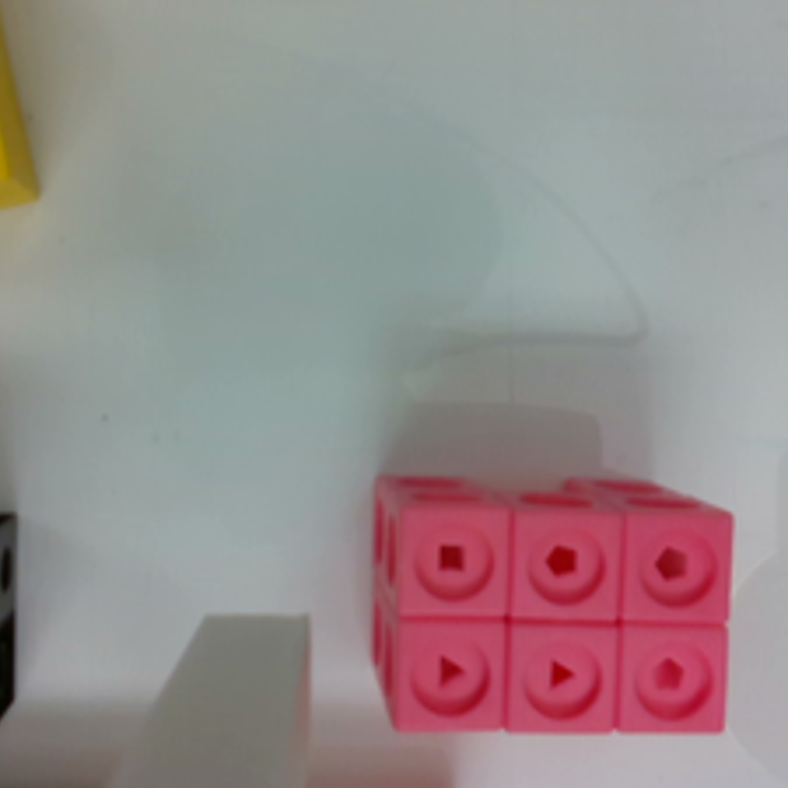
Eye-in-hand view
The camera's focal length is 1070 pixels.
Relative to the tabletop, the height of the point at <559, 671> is 3.6 centimeters.
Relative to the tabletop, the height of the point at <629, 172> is 0.0 centimeters.
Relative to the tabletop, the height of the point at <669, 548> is 3.7 centimeters.
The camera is 22.0 centimeters above the tabletop.
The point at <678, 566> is 3.6 centimeters above the tabletop.
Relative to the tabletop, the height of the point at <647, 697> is 3.8 centimeters.
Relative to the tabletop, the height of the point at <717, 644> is 3.9 centimeters.
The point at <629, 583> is 3.9 centimeters above the tabletop.
